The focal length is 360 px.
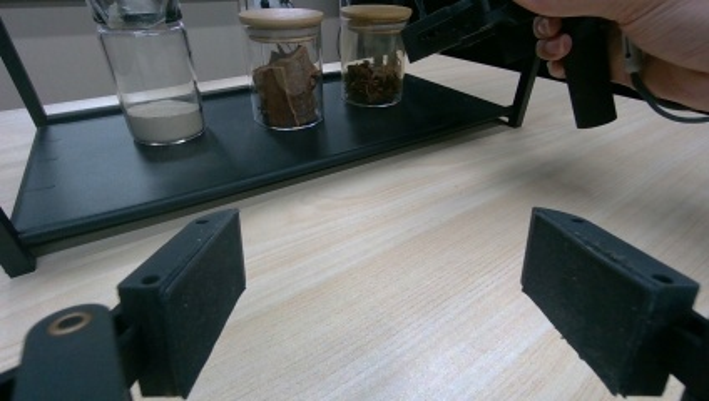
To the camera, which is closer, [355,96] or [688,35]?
[688,35]

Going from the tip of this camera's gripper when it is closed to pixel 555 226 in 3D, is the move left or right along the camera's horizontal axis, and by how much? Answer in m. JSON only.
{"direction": "right", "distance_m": 0.038}

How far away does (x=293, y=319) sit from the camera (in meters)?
0.159

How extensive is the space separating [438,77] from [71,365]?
53.1 centimetres

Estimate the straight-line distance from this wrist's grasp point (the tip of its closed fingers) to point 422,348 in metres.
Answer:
0.065

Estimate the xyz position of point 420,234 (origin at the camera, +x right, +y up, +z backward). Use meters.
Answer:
(0.039, -0.020, -0.210)

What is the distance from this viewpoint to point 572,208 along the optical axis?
0.236m

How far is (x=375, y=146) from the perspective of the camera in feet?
0.915

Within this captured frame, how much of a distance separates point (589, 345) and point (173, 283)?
0.084 m

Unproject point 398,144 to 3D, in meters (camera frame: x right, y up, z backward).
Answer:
(0.036, 0.045, -0.290)

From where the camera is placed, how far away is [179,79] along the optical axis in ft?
0.874

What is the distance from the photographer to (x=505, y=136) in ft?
1.105

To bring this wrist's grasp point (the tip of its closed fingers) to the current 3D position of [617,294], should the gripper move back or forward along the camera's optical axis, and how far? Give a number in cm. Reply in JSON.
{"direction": "back", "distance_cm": 4.6}

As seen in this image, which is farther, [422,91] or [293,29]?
[422,91]

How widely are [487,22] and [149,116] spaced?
0.239 metres

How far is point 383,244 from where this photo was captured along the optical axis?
0.664 feet

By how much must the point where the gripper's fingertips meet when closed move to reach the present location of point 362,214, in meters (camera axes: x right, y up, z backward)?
(-0.005, -0.001, -0.113)

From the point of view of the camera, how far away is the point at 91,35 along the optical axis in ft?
4.160

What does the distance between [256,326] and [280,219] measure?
79mm

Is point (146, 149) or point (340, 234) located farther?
point (146, 149)

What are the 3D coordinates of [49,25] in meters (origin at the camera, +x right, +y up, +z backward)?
(-1.012, 0.582, -1.197)

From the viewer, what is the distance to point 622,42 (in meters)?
0.209

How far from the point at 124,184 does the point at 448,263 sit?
0.681 feet

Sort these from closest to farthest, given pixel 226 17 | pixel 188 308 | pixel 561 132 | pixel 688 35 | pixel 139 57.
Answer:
1. pixel 188 308
2. pixel 688 35
3. pixel 139 57
4. pixel 561 132
5. pixel 226 17

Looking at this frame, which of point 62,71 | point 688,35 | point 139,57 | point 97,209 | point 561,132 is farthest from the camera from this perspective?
point 62,71

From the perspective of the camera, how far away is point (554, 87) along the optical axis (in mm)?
479

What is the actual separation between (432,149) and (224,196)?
0.569ft
